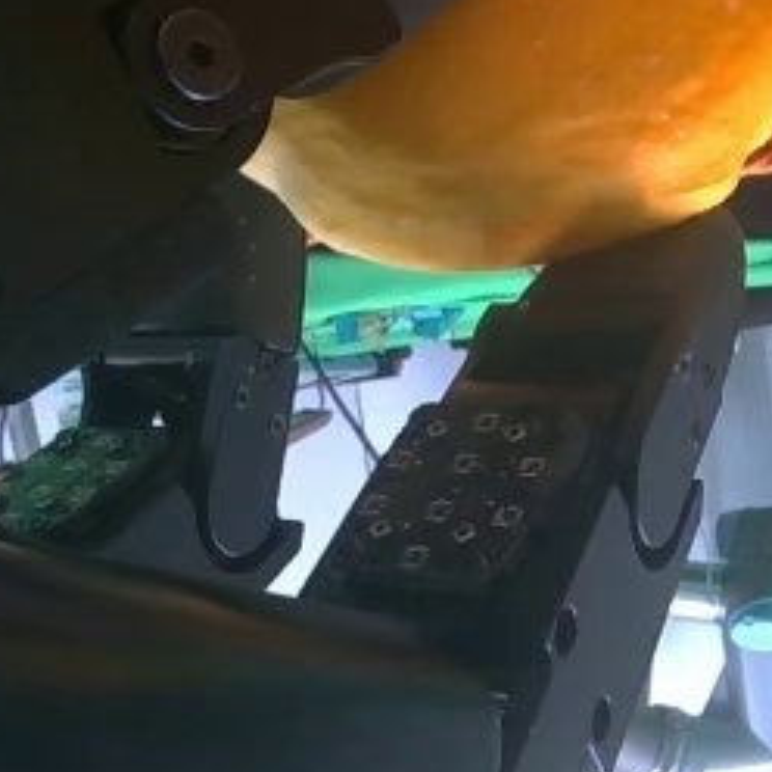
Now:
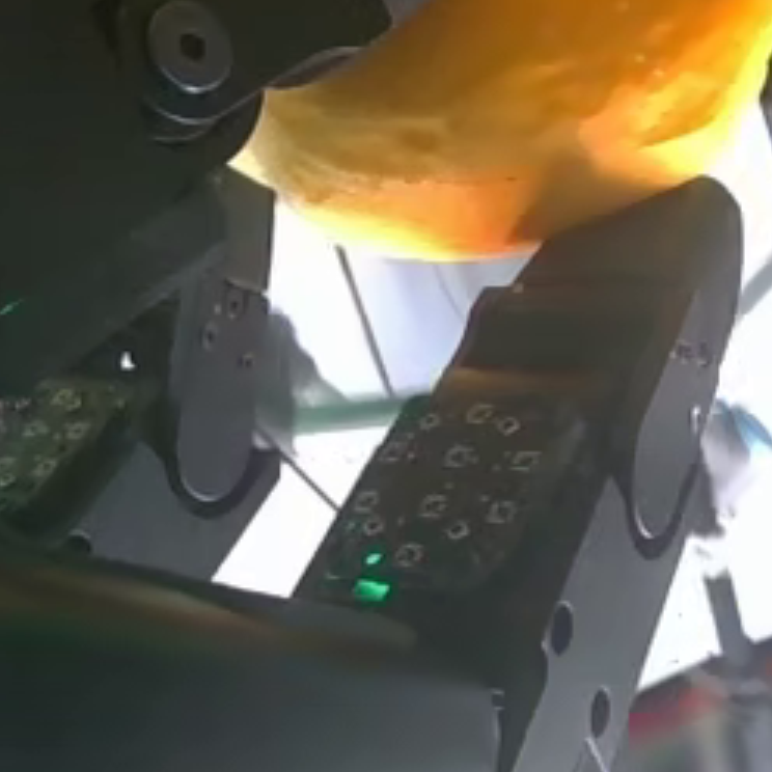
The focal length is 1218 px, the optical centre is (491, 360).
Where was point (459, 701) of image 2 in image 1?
on the gripper
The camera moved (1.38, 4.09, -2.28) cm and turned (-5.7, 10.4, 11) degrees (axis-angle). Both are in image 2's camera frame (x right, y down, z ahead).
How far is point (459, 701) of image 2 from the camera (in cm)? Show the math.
Same point in image 1: it moves with the camera, so can't triangulate
Depth by eye ~ 7.7 cm
